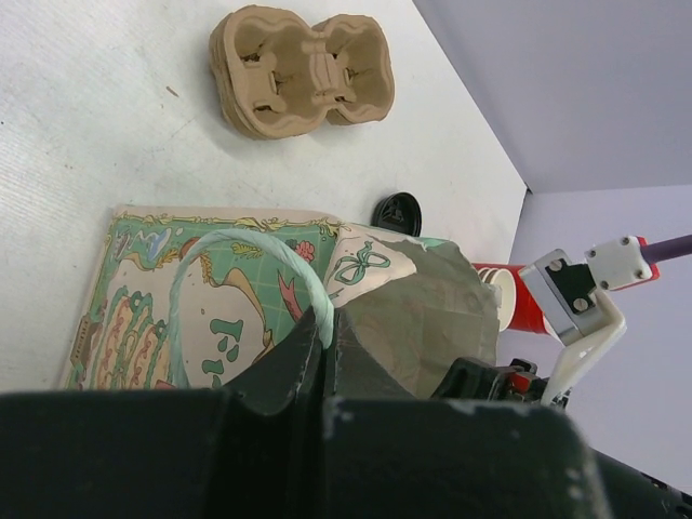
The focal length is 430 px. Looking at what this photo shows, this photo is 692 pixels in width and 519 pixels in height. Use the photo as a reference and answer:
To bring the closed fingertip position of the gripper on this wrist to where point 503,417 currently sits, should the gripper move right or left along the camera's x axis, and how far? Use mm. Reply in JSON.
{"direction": "right", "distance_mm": 17}

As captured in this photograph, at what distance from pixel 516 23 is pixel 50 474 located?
0.732 metres

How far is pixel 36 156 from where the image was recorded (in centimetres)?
30.3

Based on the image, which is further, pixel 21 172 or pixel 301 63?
pixel 301 63

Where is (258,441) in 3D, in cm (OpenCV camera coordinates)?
(-0.9, 1.9, 4.6)

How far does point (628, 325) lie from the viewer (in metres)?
0.742

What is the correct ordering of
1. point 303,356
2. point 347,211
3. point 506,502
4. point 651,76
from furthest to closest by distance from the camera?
point 651,76 > point 347,211 > point 303,356 > point 506,502

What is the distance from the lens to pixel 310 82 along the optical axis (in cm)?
40.1

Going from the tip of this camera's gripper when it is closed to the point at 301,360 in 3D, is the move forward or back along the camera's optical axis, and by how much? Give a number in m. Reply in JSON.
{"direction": "back", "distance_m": 0.057}

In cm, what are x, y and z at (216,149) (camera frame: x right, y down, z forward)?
(-12.1, -10.9, 40.4)

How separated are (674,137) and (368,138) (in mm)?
534

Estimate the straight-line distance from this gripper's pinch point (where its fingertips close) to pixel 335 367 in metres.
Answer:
0.061

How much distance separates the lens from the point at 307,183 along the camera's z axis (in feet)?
1.595

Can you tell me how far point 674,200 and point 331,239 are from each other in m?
0.872

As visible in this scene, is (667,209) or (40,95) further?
(667,209)

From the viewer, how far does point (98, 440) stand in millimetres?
31

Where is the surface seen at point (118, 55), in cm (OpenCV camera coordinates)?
(-18.1, -16.8, 33.8)

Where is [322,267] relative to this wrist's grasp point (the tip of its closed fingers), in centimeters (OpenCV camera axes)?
(-0.4, -1.6, 2.7)

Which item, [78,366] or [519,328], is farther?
[519,328]

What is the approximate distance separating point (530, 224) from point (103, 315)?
35.15 inches

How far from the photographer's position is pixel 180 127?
0.377 metres

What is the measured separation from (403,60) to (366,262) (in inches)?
20.57

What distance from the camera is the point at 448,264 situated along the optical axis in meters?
0.208

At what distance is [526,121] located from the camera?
77.4 cm

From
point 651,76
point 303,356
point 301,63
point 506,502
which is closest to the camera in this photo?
point 506,502

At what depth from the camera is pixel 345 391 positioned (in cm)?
7.5

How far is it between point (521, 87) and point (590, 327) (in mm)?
649
